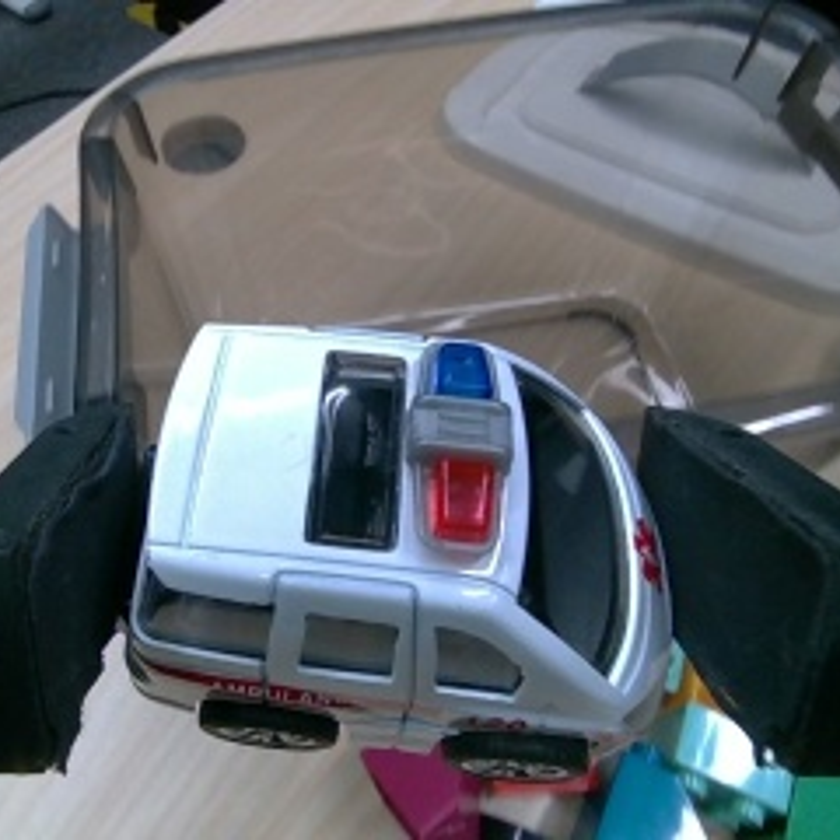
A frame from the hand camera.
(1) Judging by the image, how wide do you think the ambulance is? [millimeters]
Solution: 57 mm
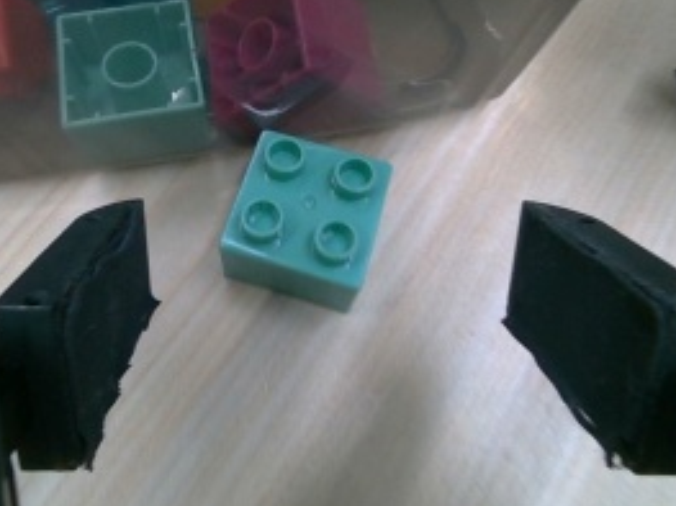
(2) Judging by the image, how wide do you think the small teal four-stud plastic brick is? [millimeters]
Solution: 31 mm
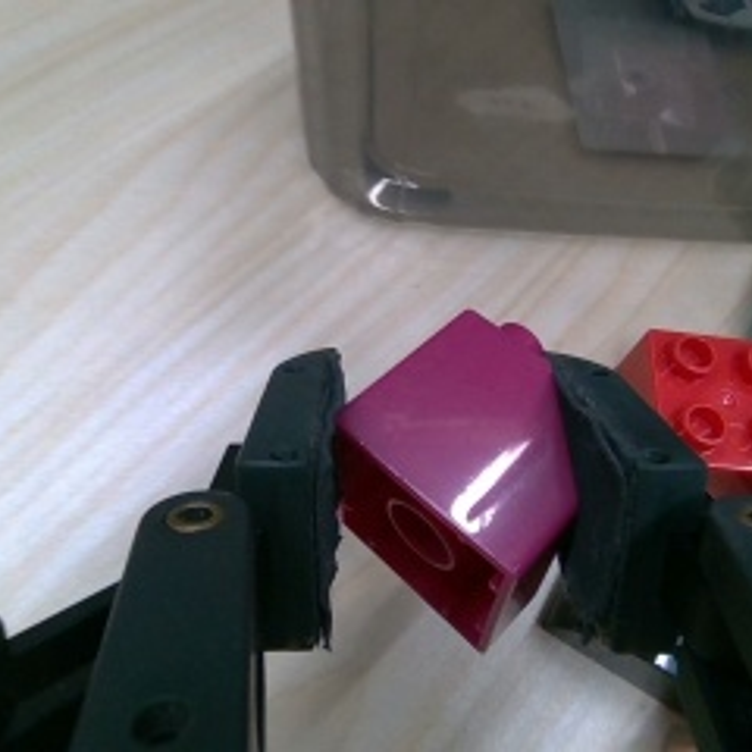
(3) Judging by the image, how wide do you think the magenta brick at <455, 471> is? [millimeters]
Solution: 33 mm
